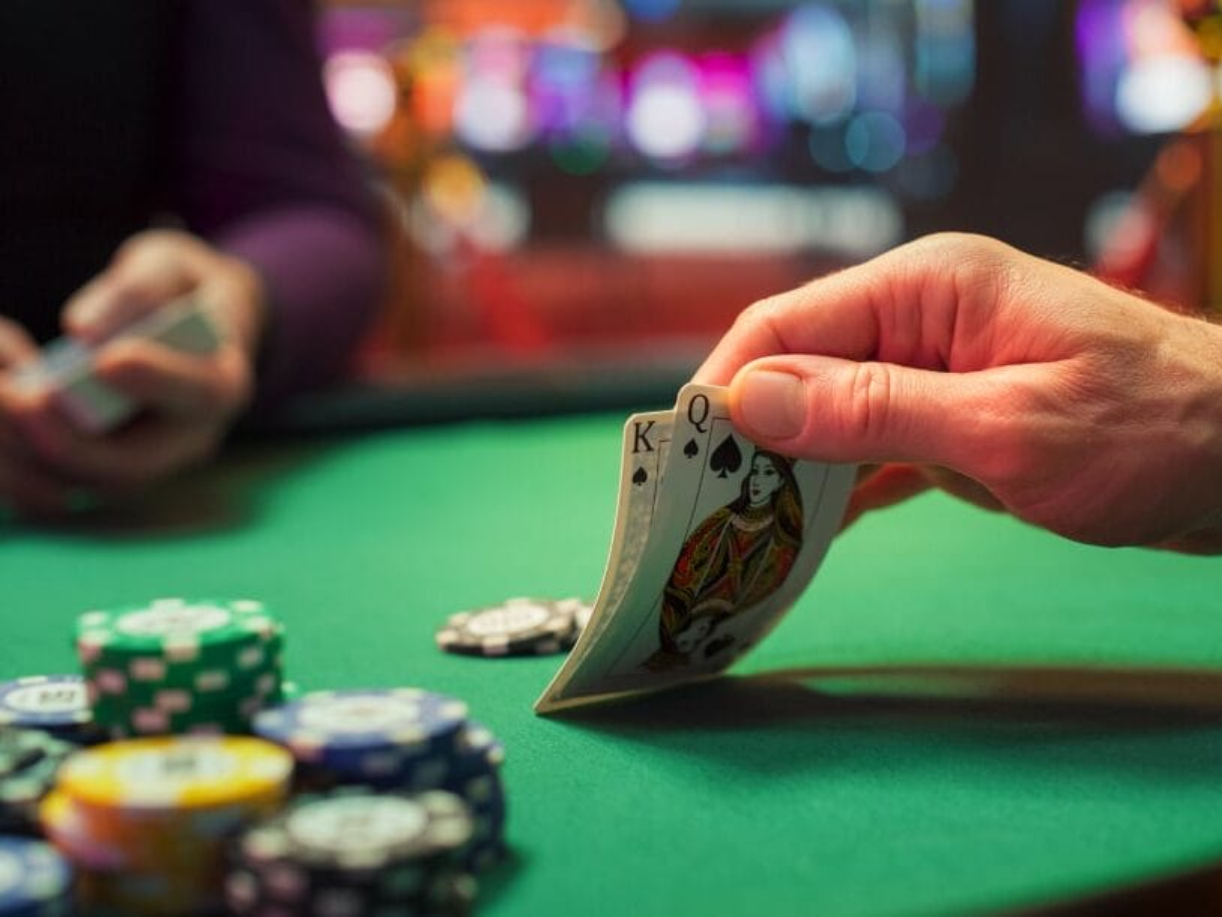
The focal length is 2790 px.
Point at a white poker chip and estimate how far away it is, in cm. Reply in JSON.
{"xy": [511, 629], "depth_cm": 67.4}
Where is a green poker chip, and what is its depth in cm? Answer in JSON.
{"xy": [181, 665], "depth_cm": 52.8}
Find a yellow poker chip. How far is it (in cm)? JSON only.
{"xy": [178, 773], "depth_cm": 49.0}
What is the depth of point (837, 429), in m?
0.610
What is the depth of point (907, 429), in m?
0.605
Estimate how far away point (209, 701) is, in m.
0.533
